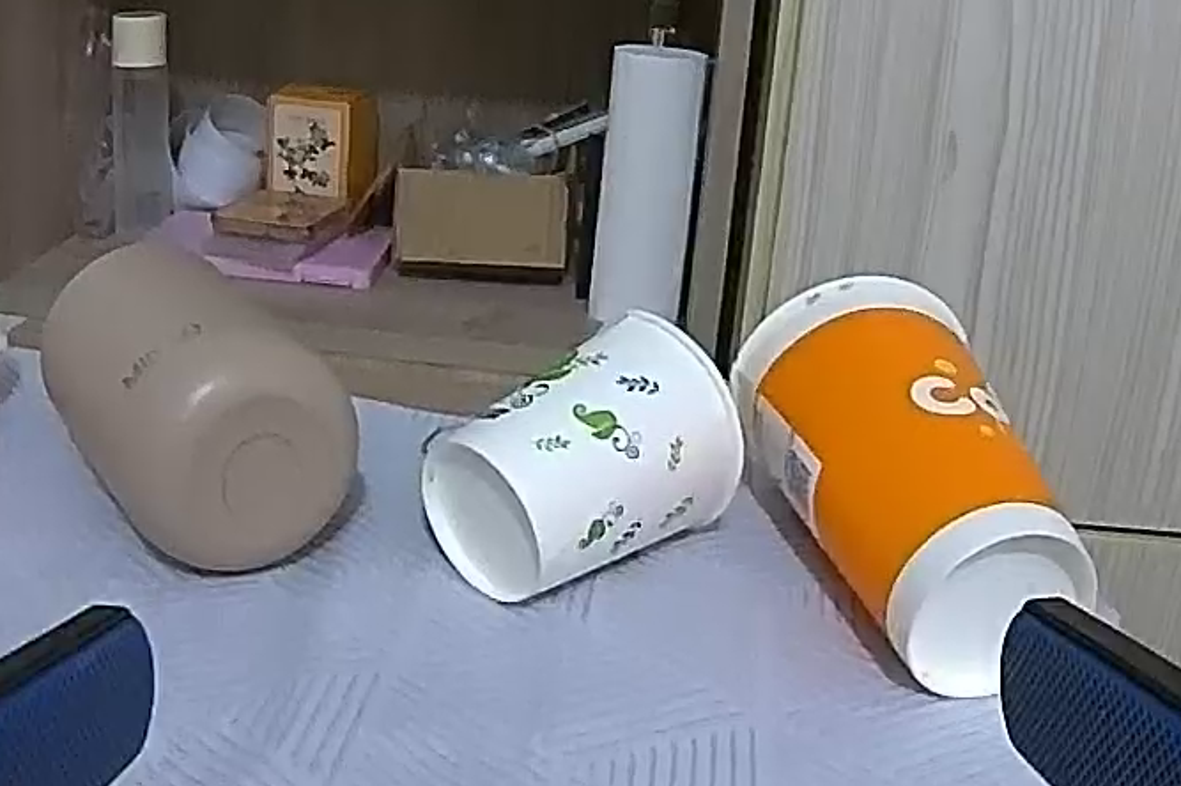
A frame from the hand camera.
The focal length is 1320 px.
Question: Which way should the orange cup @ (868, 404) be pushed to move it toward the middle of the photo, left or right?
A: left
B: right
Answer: A

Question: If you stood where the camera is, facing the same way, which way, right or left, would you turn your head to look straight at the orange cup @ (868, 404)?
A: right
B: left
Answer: A

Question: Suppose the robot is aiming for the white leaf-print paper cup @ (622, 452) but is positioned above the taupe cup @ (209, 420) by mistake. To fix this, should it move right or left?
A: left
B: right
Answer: B

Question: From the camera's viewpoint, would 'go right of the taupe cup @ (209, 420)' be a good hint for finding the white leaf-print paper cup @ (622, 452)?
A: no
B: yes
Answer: B

